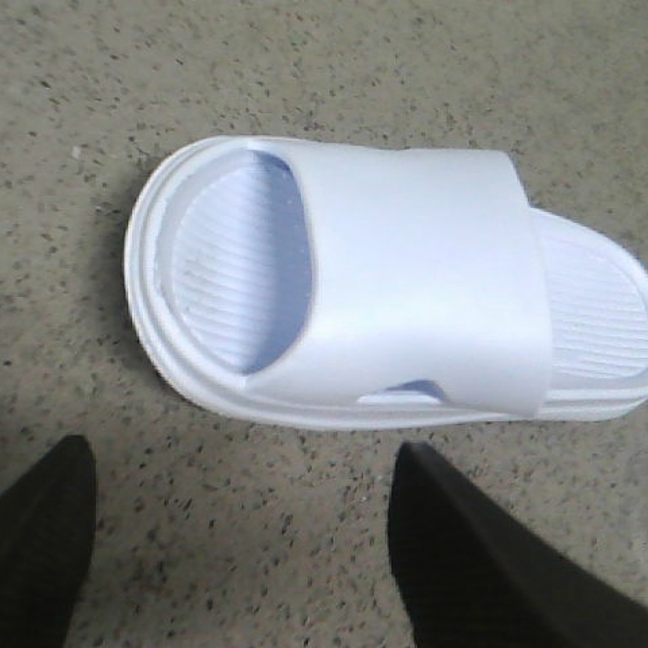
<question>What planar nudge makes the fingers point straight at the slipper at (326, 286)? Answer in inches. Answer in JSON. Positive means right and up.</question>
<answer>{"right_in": 0.9, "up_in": 0.4}</answer>
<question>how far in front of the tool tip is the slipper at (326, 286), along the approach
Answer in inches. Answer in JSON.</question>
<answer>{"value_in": 3.1}</answer>
